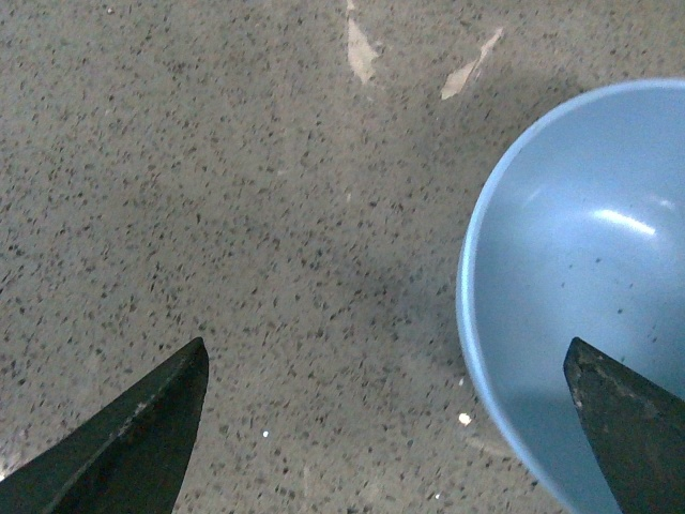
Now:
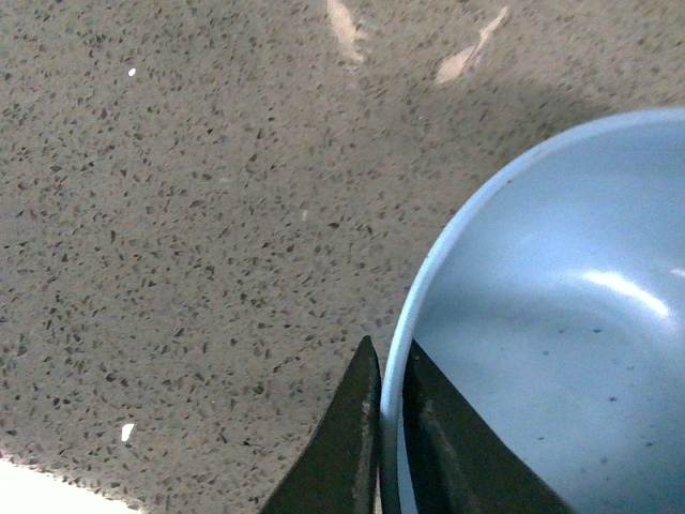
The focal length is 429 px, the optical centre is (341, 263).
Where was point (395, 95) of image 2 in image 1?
[416, 101]
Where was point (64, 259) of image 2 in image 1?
[162, 237]
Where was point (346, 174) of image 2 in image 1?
[380, 164]
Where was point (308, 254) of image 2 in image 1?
[353, 227]
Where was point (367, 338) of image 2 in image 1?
on the gripper
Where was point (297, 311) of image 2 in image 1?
[346, 271]
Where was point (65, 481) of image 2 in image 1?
hidden
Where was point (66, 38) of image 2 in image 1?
[155, 66]
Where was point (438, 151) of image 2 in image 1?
[452, 144]
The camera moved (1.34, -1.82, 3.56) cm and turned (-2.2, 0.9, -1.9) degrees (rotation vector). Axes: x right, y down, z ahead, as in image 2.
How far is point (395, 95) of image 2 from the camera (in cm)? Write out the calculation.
Same point in image 1: (416, 101)
Lens distortion: small
Without the rotation = (416, 101) rotated by (2.2, -0.9, 1.9) degrees = (416, 85)
Disparity in x = 416 - 395 = 21 px
Pixels from centre = 416 - 341 = 75 px
Depth = (focal length * move right - pixels from centre * move ahead) / disparity = (429 * 1.34 - 75 * 3.56) / 21 = (574.86 - 267) / 21 = 307.86 / 21 = 14.7 cm
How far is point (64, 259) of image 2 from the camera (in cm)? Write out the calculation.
Same point in image 1: (162, 237)
Lens distortion: small
Without the rotation = (162, 237) rotated by (2.2, -0.9, 1.9) degrees = (155, 214)
Disparity in x = 155 - 64 = 91 px
Pixels from centre = 155 - 341 = -186 px
Depth = (focal length * move right - pixels from centre * move ahead) / disparity = (429 * 1.34 - (-186) * 3.56) / 91 = (574.86 - (-662.16)) / 91 = 1237.02 / 91 = 13.6 cm
